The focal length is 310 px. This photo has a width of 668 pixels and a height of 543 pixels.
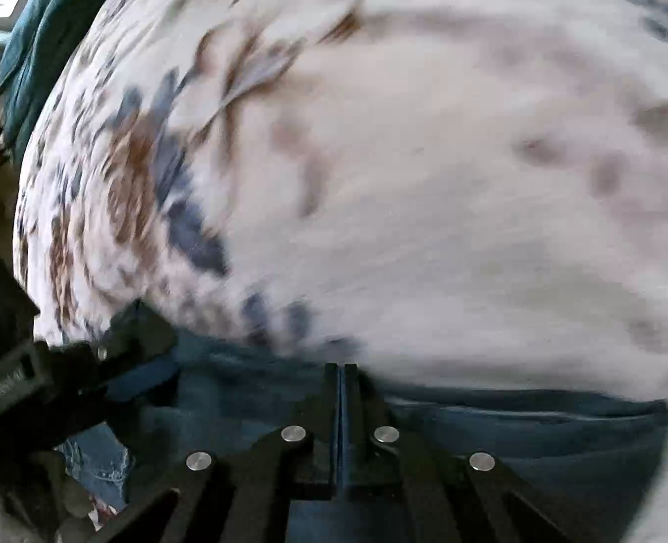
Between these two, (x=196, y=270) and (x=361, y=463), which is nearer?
(x=361, y=463)

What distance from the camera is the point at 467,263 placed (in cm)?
10.1

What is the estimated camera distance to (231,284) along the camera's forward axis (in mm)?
147

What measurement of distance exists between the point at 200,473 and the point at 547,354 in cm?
11.8

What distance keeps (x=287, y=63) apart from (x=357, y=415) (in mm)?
161

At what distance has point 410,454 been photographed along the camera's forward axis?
0.07 meters

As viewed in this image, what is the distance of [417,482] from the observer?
5.6 centimetres

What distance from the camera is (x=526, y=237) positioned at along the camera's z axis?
0.300 feet

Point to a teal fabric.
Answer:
[47,42]

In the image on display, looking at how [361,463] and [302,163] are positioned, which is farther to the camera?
[302,163]

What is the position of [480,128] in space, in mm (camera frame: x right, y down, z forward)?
(54, -55, 96)

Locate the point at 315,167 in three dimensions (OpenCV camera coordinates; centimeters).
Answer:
(-0.8, -4.5, 12.6)

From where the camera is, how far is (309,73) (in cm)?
12.5

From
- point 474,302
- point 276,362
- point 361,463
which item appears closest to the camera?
point 361,463

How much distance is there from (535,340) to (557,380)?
2.0cm

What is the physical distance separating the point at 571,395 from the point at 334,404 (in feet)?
0.30

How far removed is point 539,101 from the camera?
84mm

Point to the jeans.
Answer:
[518, 433]

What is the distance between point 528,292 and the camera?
0.301 ft
